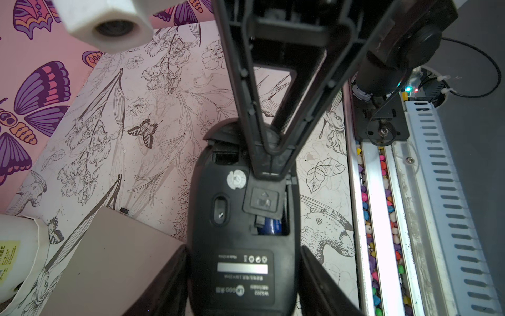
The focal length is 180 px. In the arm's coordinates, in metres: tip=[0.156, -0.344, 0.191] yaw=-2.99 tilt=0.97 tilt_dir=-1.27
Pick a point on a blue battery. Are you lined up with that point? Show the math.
Blue battery: at (270, 228)
Where the gripper would land, going straight down: (244, 255)
Error right in the image ≈ 0.016 m
Error up in the image ≈ 0.010 m
Image right, in the arm's axes = (cos(yaw), sin(yaw)) = (cos(-2.99), sin(-2.99)) = (-0.989, -0.151)
Image up, in the arm's axes = (-sin(yaw), cos(yaw)) = (0.151, -0.989)
Move = error right × image right + error up × image up = 0.016 × (-0.989, -0.151) + 0.010 × (0.151, -0.989) = (-0.014, -0.012) m
New position = tip + move = (0.156, -0.344) + (-0.014, -0.012) = (0.142, -0.356) m
Length of the move = √((-0.014)² + (-0.012)²) = 0.018 m
Lined up (within 0.02 m)? 0.018 < 0.02, so yes
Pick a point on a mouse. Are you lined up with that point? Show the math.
Mouse: at (234, 235)
Where the gripper would land, going straight down: (244, 255)
Error right in the image ≈ 0.000 m
Error up in the image ≈ 0.007 m
Image right, in the arm's axes = (cos(yaw), sin(yaw)) = (cos(-2.99), sin(-2.99)) = (-0.989, -0.151)
Image up, in the arm's axes = (-sin(yaw), cos(yaw)) = (0.151, -0.989)
Move = error right × image right + error up × image up = 0.000 × (-0.989, -0.151) + 0.007 × (0.151, -0.989) = (0.001, -0.007) m
New position = tip + move = (0.156, -0.344) + (0.001, -0.007) = (0.157, -0.351) m
Length of the move = √(0.001² + (-0.007)²) = 0.007 m
Lined up (within 0.02 m)? 0.007 < 0.02, so yes
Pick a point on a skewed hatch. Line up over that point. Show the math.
Skewed hatch: at (263, 199)
Where the gripper would land, going straight down: (244, 255)
Error right in the image ≈ 0.013 m
Error up in the image ≈ 0.021 m
Image right, in the arm's axes = (cos(yaw), sin(yaw)) = (cos(-2.99), sin(-2.99)) = (-0.989, -0.151)
Image up, in the arm's axes = (-sin(yaw), cos(yaw)) = (0.151, -0.989)
Move = error right × image right + error up × image up = 0.013 × (-0.989, -0.151) + 0.021 × (0.151, -0.989) = (-0.010, -0.023) m
New position = tip + move = (0.156, -0.344) + (-0.010, -0.023) = (0.146, -0.367) m
Length of the move = √((-0.010)² + (-0.023)²) = 0.025 m
Lined up before the move (within 0.02 m)? 0.025 ≥ 0.02, so no
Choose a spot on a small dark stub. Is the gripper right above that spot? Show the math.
Small dark stub: at (124, 210)
Where the gripper would land, going straight down: (244, 255)
Error right in the image ≈ -0.263 m
Error up in the image ≈ 0.068 m
Image right, in the arm's axes = (cos(yaw), sin(yaw)) = (cos(-2.99), sin(-2.99)) = (-0.989, -0.151)
Image up, in the arm's axes = (-sin(yaw), cos(yaw)) = (0.151, -0.989)
Move = error right × image right + error up × image up = -0.263 × (-0.989, -0.151) + 0.068 × (0.151, -0.989) = (0.270, -0.028) m
New position = tip + move = (0.156, -0.344) + (0.270, -0.028) = (0.426, -0.372) m
Length of the move = √(0.270² + (-0.028)²) = 0.271 m
Lined up (within 0.02 m)? 0.271 ≥ 0.02, so no
